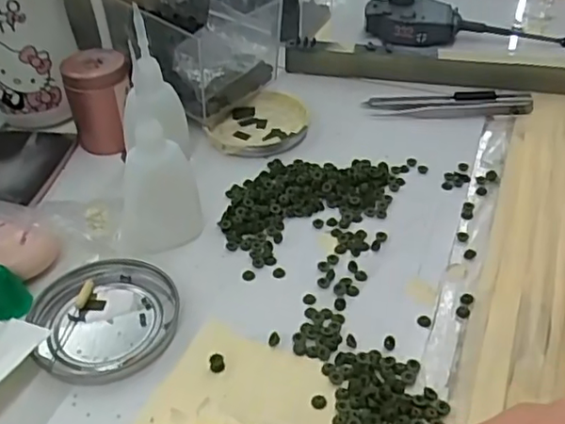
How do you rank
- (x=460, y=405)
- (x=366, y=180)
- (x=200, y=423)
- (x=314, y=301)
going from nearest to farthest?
(x=200, y=423) → (x=460, y=405) → (x=314, y=301) → (x=366, y=180)

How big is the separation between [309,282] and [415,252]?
0.07m

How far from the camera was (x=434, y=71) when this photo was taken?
0.52 m

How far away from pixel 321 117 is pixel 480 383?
9.67 inches

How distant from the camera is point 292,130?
472mm

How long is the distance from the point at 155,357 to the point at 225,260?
0.253 feet

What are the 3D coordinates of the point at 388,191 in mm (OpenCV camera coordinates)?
(71, -14, 415)

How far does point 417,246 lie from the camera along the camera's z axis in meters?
0.38

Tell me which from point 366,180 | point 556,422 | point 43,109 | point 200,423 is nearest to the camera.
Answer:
point 556,422

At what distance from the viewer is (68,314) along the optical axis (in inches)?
13.41

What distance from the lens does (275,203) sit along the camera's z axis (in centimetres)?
40.2

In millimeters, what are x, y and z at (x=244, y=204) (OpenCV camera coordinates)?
(-25, -5, 402)

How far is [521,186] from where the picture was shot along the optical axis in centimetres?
41.0

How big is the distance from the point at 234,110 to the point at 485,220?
0.22 meters

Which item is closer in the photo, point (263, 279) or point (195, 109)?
point (263, 279)

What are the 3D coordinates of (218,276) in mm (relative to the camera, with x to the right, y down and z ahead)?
(-37, 38, 362)

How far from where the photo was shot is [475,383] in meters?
0.30

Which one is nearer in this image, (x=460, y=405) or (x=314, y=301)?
(x=460, y=405)

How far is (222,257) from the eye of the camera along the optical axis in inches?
14.70

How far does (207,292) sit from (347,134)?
18.3cm

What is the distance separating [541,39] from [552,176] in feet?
0.71

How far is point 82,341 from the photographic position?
0.33 metres

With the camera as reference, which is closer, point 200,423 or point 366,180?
point 200,423
